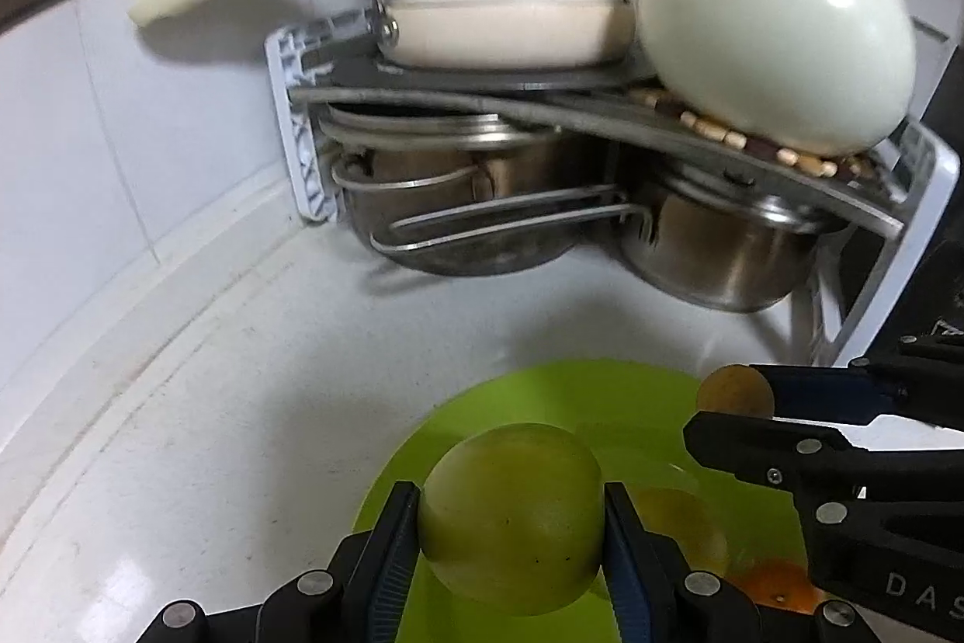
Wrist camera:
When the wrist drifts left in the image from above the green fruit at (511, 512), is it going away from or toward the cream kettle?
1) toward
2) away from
2
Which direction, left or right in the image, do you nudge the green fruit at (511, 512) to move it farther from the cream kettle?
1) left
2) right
1
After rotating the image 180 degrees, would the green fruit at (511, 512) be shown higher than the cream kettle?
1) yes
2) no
1
